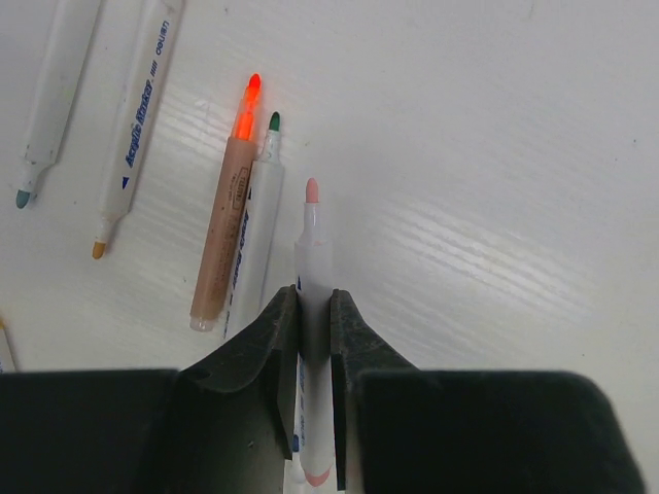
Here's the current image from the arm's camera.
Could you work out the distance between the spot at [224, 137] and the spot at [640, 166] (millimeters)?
183 mm
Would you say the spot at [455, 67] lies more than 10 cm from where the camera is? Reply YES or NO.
YES
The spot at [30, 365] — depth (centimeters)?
17.4 cm
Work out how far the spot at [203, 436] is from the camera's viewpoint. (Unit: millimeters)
47 mm
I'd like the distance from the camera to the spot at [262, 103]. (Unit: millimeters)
162 mm
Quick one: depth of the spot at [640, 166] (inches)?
7.0 in
